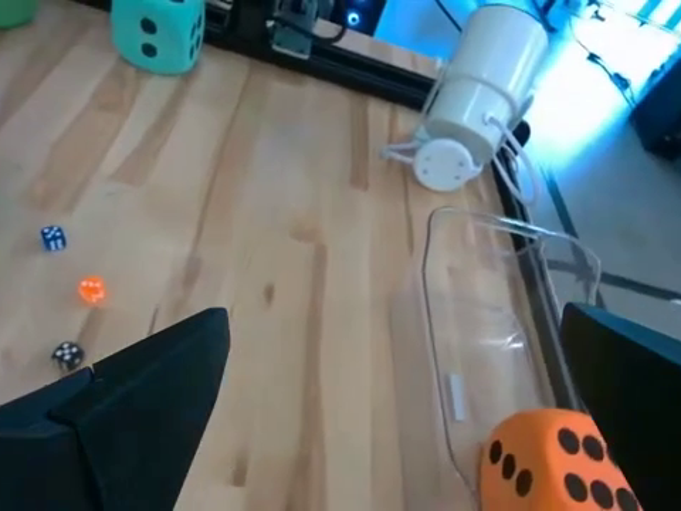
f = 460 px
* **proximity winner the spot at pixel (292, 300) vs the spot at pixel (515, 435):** The spot at pixel (515, 435).
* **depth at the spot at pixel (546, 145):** 2.600m.
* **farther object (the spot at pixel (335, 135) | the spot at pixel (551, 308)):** The spot at pixel (335, 135).
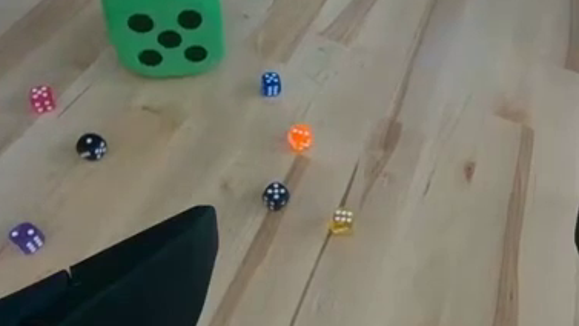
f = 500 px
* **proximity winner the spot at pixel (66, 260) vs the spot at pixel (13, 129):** The spot at pixel (66, 260).
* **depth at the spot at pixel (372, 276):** 0.325m.
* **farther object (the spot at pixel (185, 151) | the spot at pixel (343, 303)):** The spot at pixel (185, 151).
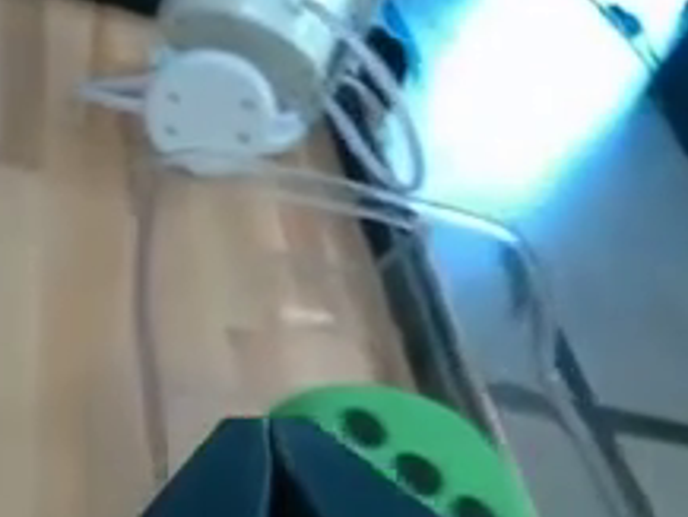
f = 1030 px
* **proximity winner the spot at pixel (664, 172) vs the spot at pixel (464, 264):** The spot at pixel (464, 264).
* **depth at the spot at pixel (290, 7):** 0.529m.
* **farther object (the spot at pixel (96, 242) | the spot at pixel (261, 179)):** The spot at pixel (261, 179).
